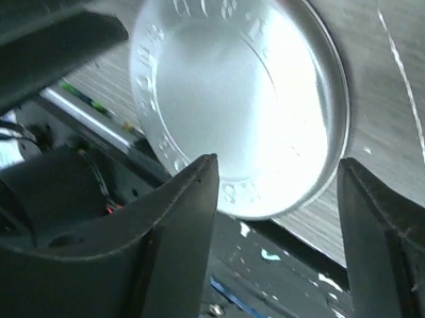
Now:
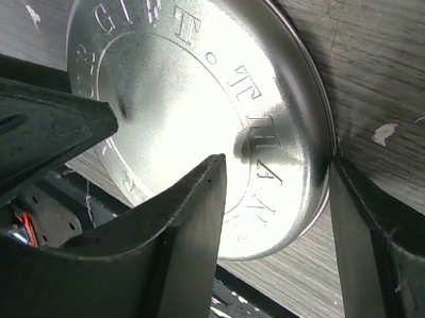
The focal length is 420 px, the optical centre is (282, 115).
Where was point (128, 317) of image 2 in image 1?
on the gripper
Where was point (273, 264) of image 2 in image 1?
out of view
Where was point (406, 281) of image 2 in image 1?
on the gripper
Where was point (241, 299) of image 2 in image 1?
hidden
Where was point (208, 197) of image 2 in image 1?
on the gripper
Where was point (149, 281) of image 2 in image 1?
on the gripper
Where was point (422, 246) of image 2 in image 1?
on the gripper
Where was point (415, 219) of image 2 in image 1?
on the gripper
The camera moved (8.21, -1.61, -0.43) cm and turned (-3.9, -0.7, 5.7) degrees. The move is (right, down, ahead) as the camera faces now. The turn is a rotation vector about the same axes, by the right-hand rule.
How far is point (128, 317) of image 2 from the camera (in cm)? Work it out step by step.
Same point in image 1: it moves with the camera, so can't triangulate
Estimated depth ≈ 6.0 cm
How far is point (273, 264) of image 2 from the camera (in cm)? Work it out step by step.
Same point in image 1: out of view, so can't triangulate
Estimated depth ≈ 19.4 cm
